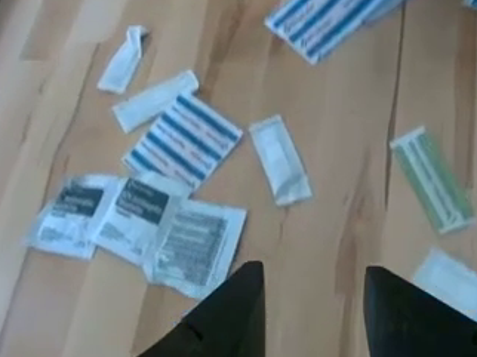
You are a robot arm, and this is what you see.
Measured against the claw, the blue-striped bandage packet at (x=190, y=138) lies left.
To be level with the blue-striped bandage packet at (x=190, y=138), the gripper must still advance 209mm.
